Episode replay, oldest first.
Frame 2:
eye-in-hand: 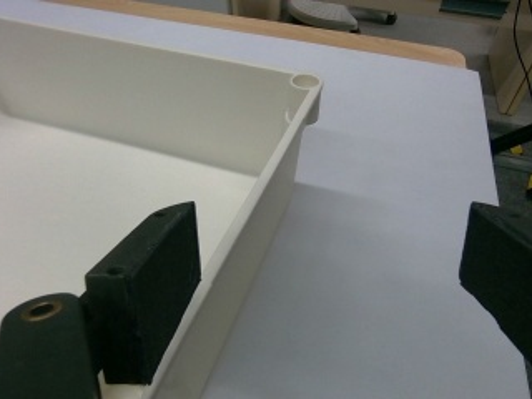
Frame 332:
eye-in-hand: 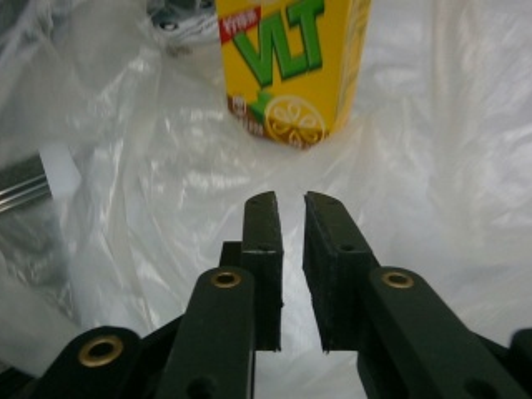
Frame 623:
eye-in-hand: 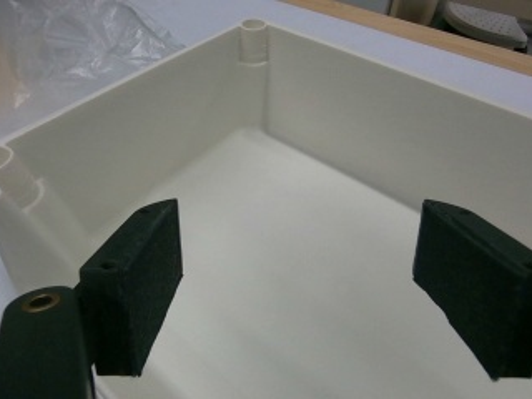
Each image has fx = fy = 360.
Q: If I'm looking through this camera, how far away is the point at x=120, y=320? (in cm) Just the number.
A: 6.8
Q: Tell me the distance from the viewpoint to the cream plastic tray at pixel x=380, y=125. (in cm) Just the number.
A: 22.1
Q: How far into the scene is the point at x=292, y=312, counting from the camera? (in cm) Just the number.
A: 18.7
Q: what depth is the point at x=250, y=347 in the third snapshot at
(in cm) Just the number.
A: 17.6
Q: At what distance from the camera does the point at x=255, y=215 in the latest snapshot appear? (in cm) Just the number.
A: 23.0
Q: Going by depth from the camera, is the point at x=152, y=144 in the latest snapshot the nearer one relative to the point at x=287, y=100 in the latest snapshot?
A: yep
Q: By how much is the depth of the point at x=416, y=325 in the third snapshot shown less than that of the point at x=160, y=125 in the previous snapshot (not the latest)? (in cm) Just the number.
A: 3.7
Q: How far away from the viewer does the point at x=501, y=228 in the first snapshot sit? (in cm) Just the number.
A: 7.9
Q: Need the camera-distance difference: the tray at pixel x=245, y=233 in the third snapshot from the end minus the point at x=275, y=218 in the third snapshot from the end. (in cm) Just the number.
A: -7.0
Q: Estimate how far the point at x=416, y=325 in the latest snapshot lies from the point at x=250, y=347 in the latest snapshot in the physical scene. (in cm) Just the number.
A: 8.5
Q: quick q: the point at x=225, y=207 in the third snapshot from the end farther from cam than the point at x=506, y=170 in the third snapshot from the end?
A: nope
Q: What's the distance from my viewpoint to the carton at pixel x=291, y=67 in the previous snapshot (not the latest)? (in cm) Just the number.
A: 17.3
